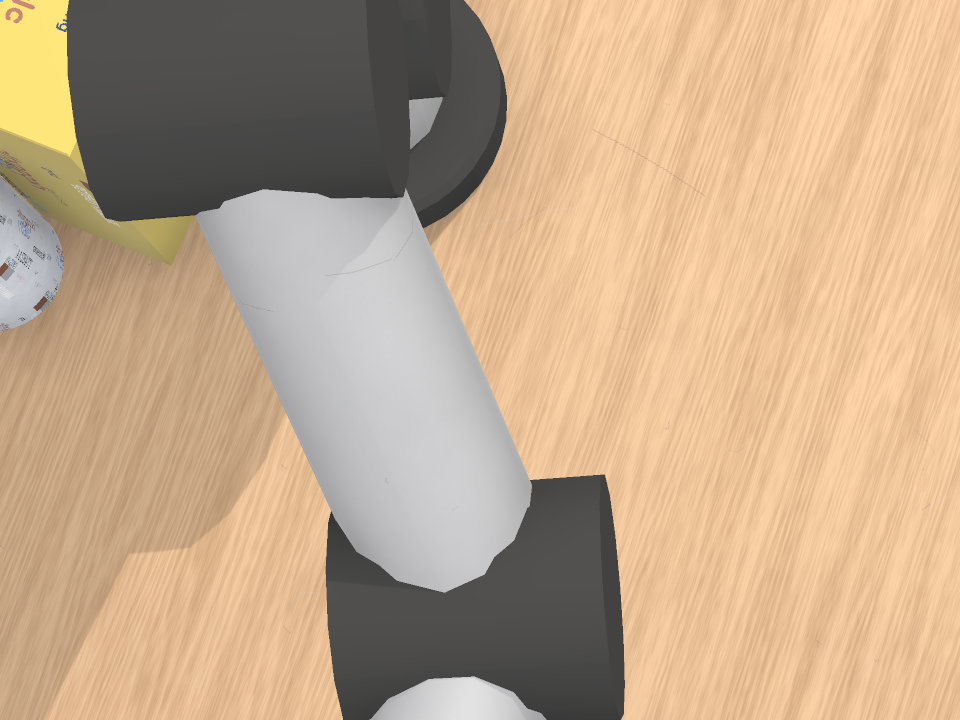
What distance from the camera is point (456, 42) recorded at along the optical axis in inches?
52.81

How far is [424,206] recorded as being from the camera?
4.358 feet

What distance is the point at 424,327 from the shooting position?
1.055 m

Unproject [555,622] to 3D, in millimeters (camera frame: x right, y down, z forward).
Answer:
(30, 104, 1082)

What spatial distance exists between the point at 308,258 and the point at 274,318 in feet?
0.102

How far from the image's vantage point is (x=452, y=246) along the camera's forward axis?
4.447 ft

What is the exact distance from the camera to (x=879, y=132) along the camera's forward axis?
1.340 meters

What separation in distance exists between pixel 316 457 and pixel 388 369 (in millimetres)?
55

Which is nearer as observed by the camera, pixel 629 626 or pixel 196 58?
pixel 196 58

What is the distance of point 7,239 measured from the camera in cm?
128.6

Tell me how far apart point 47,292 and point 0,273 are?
0.208 feet

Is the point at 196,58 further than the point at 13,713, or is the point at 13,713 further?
the point at 13,713

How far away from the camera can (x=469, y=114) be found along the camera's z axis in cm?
133.2

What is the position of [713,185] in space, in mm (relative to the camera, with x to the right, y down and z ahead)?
(115, -86, 1345)

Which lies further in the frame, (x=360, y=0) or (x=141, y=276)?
(x=141, y=276)

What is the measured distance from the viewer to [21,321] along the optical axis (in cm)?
136.5

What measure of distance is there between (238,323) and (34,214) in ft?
0.372

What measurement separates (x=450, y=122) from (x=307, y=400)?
12.03 inches

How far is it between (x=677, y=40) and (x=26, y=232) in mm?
335

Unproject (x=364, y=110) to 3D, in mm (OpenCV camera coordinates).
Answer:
(-42, -90, 987)

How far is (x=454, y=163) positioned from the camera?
52.28 inches
